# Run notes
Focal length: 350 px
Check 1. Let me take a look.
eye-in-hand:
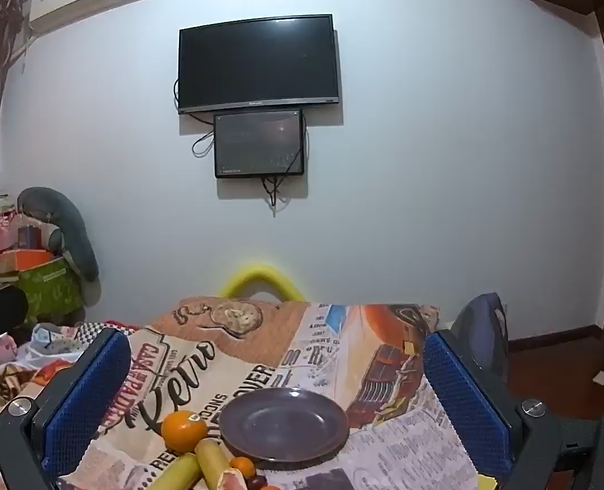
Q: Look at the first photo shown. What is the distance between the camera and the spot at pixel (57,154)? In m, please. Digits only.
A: 1.53
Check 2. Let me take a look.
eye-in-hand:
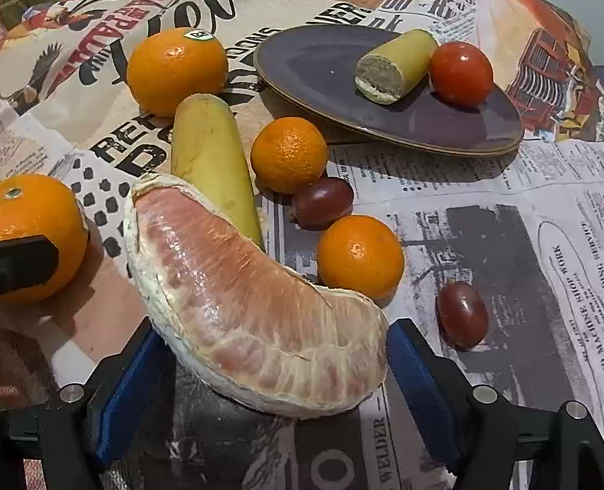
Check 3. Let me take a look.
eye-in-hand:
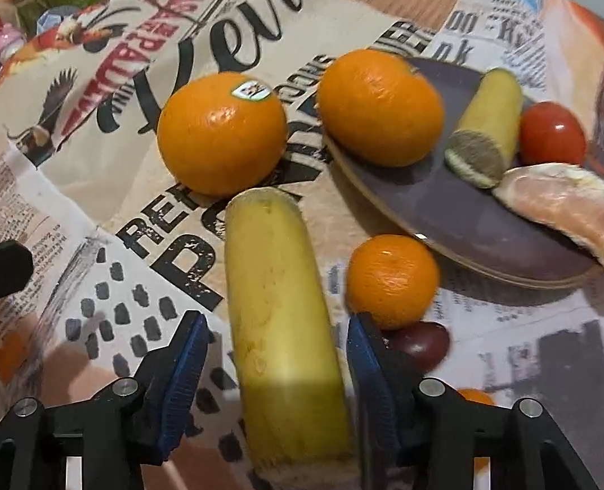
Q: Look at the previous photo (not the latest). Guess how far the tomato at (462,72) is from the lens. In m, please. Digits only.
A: 0.20
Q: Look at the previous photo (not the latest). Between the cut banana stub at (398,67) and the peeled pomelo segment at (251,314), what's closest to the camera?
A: peeled pomelo segment
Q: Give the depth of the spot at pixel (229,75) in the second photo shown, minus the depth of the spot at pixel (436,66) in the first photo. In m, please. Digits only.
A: -1.18
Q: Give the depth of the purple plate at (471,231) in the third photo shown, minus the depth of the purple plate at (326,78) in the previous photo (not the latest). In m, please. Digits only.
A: -0.07
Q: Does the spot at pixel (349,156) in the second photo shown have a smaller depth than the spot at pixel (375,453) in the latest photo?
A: No
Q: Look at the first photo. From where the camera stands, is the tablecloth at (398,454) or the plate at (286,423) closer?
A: tablecloth
